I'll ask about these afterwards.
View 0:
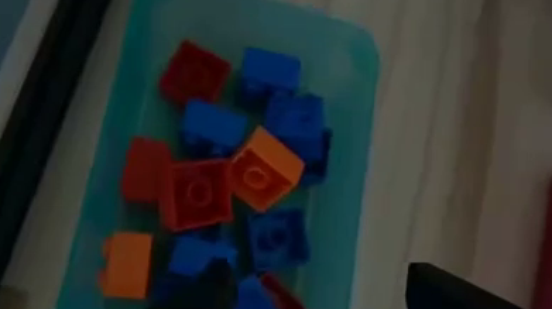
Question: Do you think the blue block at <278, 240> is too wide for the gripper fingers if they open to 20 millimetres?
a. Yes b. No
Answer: a.

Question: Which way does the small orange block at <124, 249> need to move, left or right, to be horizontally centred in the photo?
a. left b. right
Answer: b.

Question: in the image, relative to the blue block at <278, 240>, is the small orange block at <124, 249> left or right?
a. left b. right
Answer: a.

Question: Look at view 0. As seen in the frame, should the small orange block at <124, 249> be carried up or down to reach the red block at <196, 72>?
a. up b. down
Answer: a.

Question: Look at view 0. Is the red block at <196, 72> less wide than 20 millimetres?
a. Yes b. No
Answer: b.

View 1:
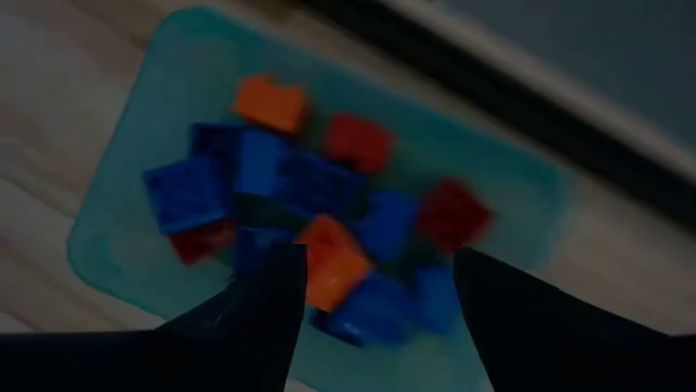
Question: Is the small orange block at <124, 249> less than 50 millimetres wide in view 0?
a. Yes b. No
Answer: a.

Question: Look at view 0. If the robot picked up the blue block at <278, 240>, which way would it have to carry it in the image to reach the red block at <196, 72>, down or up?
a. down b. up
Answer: b.

